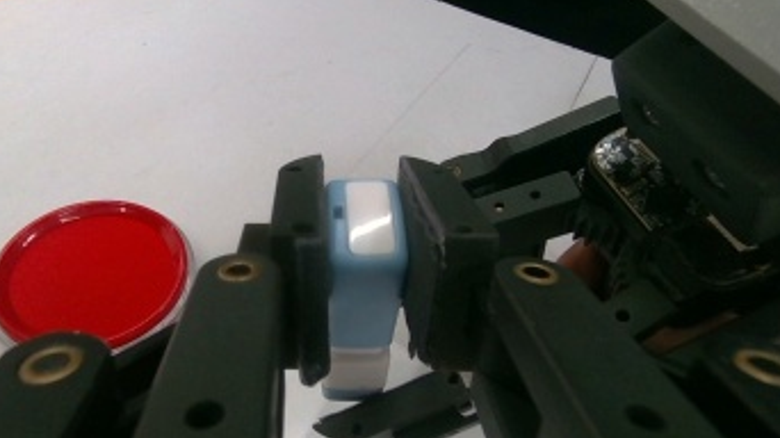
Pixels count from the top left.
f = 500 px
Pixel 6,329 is 0.016 m above the tabletop.
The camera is 0.182 m above the tabletop.
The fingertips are 0.104 m off the tabletop.
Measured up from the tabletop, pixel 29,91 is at 0.000 m.
